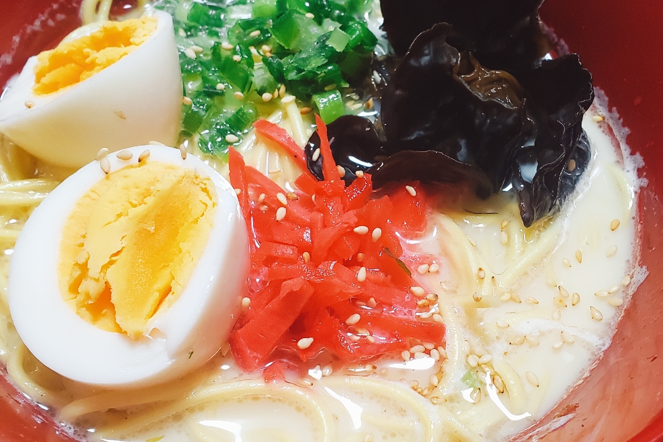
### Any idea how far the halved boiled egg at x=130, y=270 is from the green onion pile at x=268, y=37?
Roughly 8.3 centimeters.

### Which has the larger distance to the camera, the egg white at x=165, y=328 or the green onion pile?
The green onion pile.

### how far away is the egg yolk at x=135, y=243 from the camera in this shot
Roughly 18.5 centimeters.

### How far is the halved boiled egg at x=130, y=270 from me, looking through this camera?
Roughly 18.3 centimeters.

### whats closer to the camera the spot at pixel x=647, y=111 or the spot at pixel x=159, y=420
The spot at pixel x=159, y=420.

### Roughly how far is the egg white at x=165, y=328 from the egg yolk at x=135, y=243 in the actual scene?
Roughly 1.8 centimeters.

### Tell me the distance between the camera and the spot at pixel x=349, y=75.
Roughly 23.9 centimeters.

